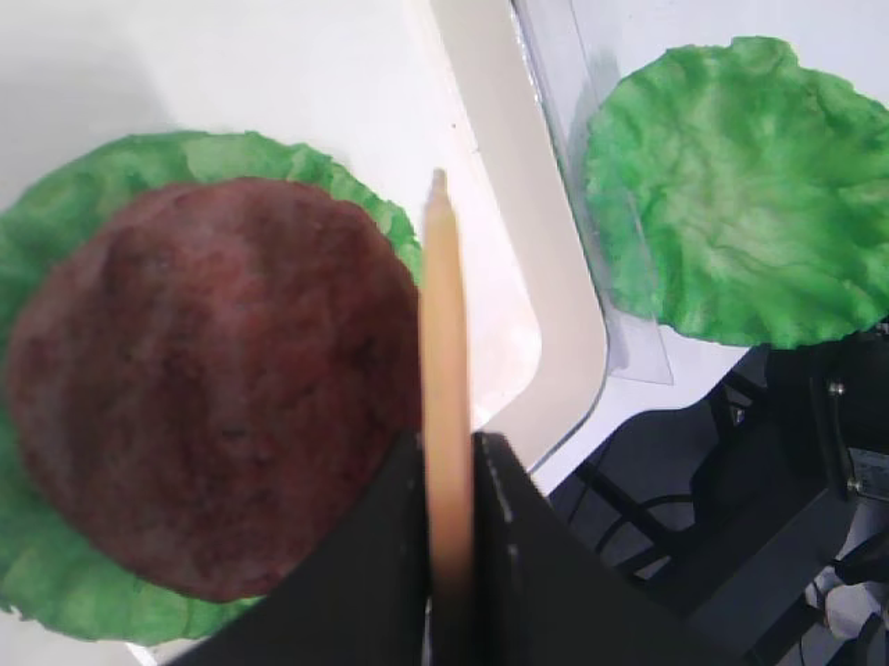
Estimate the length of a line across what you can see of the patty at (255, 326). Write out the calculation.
Real span ≈ 8.4 cm
Edge pixels: (77, 528), (360, 208)
Span in the image = √((360 − 77)² + (528 − 208)²) = 427 px
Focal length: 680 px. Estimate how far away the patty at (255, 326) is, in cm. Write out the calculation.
Depth = focal length × real span / span in the image = 680 × 8.4 / 427 = 13.4 cm
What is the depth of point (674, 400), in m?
0.314
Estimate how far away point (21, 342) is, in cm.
11.8
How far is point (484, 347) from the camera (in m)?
0.237
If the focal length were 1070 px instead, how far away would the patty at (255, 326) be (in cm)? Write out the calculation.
Depth = focal length × real span / span in the image = 1070 × 8.4 / 427 = 21.0 cm
